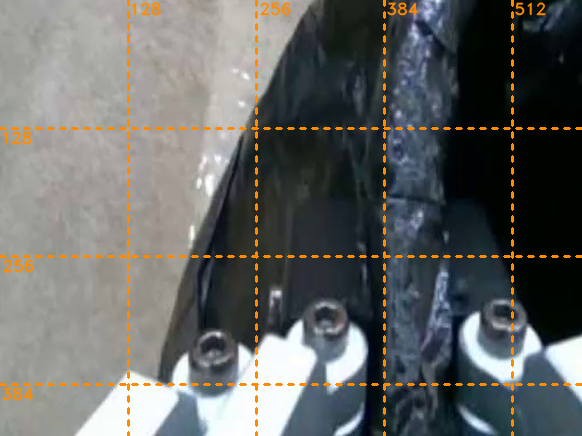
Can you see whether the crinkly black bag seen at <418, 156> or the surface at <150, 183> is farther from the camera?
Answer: the surface at <150, 183>
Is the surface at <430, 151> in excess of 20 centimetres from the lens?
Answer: no
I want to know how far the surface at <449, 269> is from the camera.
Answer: 10.2 centimetres
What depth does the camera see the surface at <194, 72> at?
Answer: 50.3 centimetres
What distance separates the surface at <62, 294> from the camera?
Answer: 39.6 centimetres
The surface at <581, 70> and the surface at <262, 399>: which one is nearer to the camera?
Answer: the surface at <262, 399>
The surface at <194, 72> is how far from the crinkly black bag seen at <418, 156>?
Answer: 42.6 centimetres
